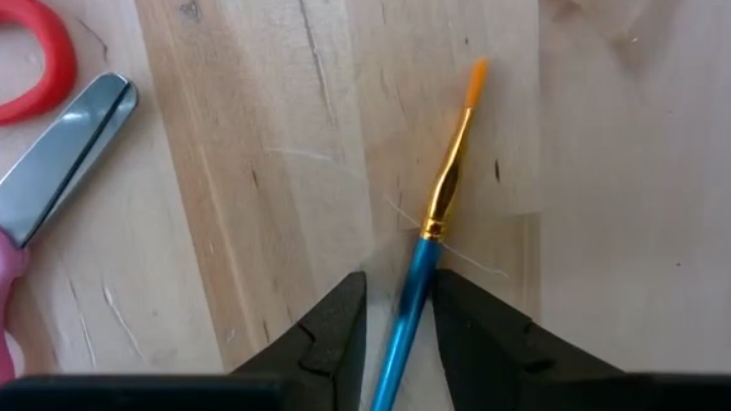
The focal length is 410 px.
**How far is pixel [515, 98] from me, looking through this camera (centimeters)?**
9.6

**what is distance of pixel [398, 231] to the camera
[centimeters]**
10.2

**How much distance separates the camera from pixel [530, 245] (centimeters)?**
10.5

